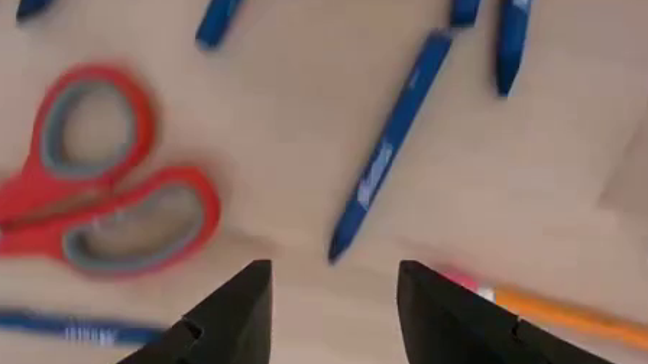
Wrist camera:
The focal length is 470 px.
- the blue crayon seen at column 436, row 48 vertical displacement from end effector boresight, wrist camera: 4.8 cm up.
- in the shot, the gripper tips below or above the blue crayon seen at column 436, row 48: Below.
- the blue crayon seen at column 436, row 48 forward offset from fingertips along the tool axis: 5.7 cm.
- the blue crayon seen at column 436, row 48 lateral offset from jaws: 3.3 cm to the right.
